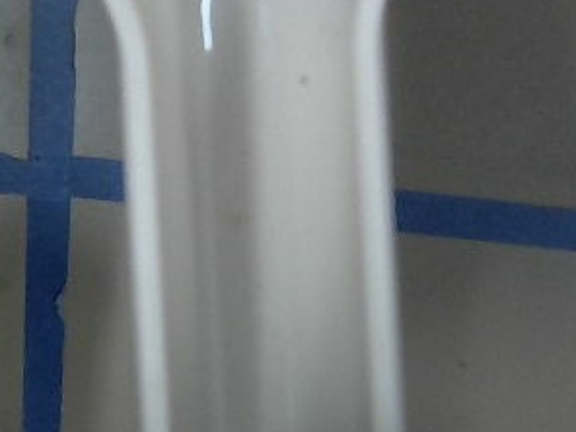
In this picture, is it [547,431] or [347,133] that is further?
[547,431]

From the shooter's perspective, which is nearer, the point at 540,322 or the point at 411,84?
the point at 411,84

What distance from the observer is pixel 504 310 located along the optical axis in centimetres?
21.2

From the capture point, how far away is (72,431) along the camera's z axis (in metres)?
0.219

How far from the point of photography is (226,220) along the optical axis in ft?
0.626

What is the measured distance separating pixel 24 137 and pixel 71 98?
14 millimetres

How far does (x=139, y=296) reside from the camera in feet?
0.649

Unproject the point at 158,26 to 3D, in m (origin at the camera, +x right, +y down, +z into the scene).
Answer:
(-0.026, -0.037, 0.178)

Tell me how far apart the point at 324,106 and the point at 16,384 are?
101 millimetres

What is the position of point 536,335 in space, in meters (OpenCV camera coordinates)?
(0.057, 0.028, 0.214)

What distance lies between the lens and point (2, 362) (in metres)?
0.212

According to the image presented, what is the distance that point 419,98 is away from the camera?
7.60 inches

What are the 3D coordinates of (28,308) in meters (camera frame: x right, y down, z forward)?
(-0.061, 0.022, 0.207)

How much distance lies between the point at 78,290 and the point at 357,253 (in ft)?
0.211

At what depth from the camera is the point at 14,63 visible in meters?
0.187

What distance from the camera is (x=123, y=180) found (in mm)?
196

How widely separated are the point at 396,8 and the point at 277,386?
80 mm

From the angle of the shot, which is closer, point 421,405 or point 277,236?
point 277,236

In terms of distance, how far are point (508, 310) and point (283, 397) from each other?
0.193 feet

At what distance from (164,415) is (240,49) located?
78 mm

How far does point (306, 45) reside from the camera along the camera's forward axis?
181mm
